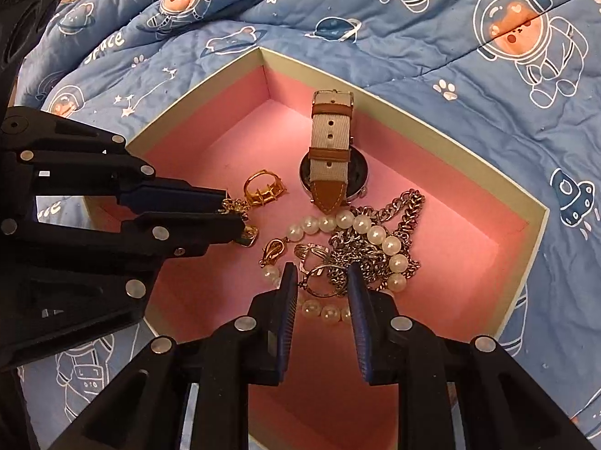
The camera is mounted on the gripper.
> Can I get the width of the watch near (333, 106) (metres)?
It's about 0.017 m across.
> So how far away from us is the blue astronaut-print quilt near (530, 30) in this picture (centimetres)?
It's 13.9 cm away.
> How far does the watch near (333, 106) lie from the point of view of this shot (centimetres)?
Roughly 11.7 cm from the viewpoint.
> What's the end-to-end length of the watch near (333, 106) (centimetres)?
Around 5.8 cm, longest side.
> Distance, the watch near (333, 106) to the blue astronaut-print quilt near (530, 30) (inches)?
~7.1 in
